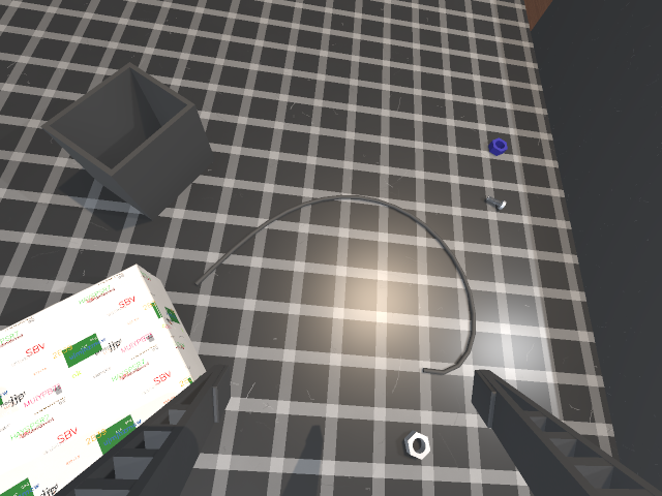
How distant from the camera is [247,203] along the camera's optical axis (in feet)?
1.209

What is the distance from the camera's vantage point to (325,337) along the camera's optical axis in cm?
32.7

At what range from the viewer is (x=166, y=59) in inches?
16.79

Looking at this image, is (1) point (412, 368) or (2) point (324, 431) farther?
(1) point (412, 368)

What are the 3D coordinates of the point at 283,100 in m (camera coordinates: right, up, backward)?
(-0.062, 0.193, -0.425)

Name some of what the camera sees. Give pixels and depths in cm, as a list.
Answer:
- bin (124, 127): 34.2 cm
- box (87, 378): 24.2 cm
- bolt (497, 202): 39.9 cm
- nut (423, 447): 29.7 cm

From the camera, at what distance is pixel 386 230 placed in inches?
14.82

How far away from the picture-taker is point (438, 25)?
20.20 inches

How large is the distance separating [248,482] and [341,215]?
271mm

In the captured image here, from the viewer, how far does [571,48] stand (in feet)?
2.430

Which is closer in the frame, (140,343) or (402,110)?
(140,343)

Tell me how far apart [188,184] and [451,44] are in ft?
1.456

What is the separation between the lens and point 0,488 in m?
0.215

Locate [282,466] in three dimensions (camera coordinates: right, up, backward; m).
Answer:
(-0.042, -0.192, -0.285)

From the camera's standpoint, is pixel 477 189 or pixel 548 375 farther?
pixel 477 189

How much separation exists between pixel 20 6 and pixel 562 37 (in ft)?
3.409

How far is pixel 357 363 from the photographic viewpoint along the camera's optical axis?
322 millimetres

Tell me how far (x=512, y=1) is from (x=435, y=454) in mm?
700
